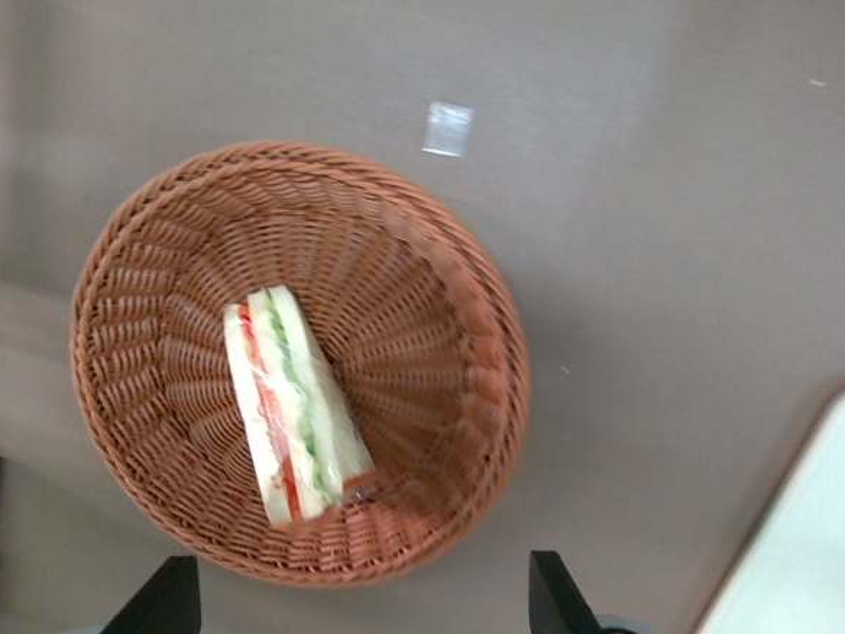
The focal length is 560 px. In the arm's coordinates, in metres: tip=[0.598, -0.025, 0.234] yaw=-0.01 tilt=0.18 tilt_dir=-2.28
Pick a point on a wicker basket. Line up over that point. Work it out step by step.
Wicker basket: pixel (405, 303)
Spot straight below the gripper: (420, 334)
Gap right in the image ≈ -0.009 m
Gap up in the image ≈ 0.021 m
Image right, in the arm's axes = (cos(yaw), sin(yaw)) = (cos(-0.01), sin(-0.01)) = (1.000, -0.010)
Image up, in the arm's axes = (-sin(yaw), cos(yaw)) = (0.010, 1.000)
Move = gap right * image right + gap up * image up = -0.009 * (1.000, -0.010) + 0.021 * (0.010, 1.000) = (-0.009, 0.021) m
Goal = tip + move = (0.598, -0.025) + (-0.009, 0.021) = (0.589, -0.004) m
Distance to move = sqrt((-0.009)^2 + 0.021^2) = 0.023 m
Lined up before the move (within 0.02 m)? 0.023 >= 0.02, so no
